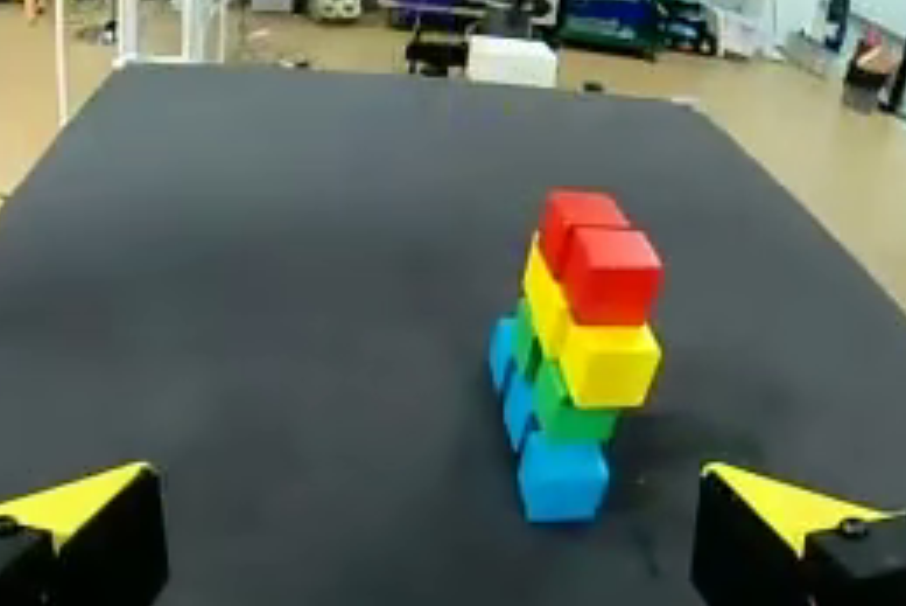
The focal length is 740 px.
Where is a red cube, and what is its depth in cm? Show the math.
Pixel: (617, 274)
Edges: (608, 322), (616, 228)
Span in the image = √((616 - 608)² + (322 - 228)²) = 94 px
Real span ≈ 3.8 cm
Depth = focal length × real span / span in the image = 740 × 3.8 / 94 = 29.9 cm
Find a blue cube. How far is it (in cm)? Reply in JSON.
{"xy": [561, 471], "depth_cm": 29.8}
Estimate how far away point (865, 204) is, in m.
2.665
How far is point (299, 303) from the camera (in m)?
0.427
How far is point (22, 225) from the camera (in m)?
0.453
